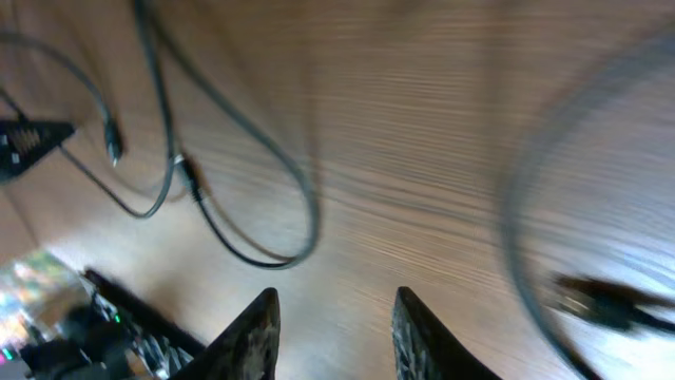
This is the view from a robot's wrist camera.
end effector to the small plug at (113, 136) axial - 28.2 cm
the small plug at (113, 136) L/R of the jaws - left
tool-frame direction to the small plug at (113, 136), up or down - down
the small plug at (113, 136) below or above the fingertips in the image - above
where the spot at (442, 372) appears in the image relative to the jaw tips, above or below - below
